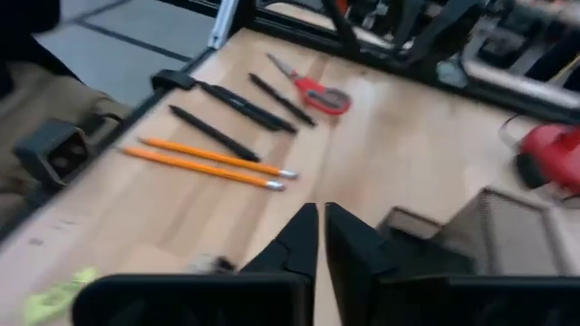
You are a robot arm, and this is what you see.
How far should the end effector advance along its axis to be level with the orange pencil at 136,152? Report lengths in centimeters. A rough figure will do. around 20 centimeters
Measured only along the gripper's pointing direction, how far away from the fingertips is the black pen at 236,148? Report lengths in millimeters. around 234 millimeters
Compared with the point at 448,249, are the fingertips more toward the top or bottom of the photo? top
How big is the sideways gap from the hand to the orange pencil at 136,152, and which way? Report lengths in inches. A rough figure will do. left: 7 inches
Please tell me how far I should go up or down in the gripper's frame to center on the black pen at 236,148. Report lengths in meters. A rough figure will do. down: 0.05 meters
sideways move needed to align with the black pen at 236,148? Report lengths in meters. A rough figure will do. left: 0.07 meters
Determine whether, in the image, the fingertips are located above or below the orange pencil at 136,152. below
